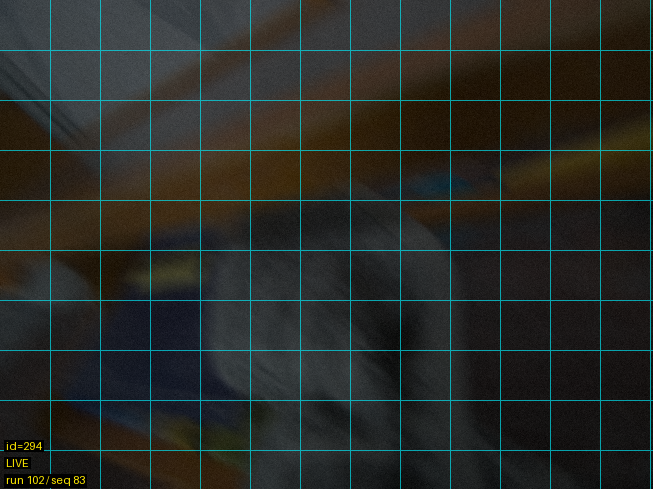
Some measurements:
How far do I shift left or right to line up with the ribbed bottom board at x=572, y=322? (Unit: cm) right: 12.8 centimetres
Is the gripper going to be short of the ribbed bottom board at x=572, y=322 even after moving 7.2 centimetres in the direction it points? no
